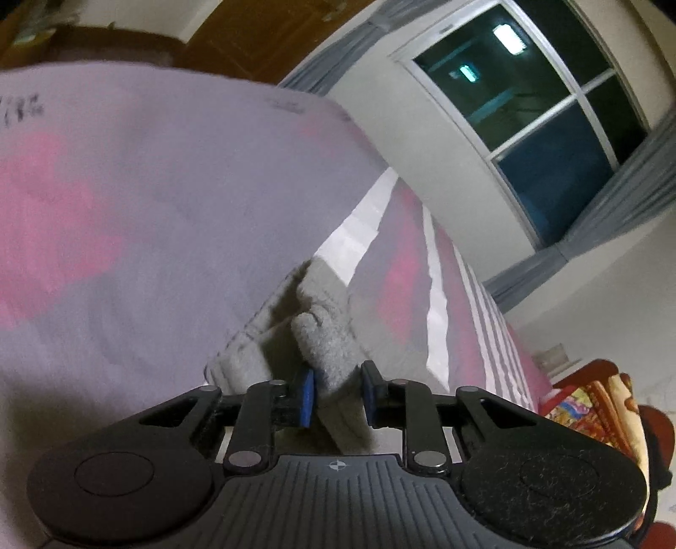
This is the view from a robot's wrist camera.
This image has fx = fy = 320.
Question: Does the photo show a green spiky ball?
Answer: no

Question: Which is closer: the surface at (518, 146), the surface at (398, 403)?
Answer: the surface at (398, 403)

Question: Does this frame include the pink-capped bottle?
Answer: no

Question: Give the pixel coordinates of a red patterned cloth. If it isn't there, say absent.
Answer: (599, 405)

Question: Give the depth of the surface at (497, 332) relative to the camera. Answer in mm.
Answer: roughly 971 mm

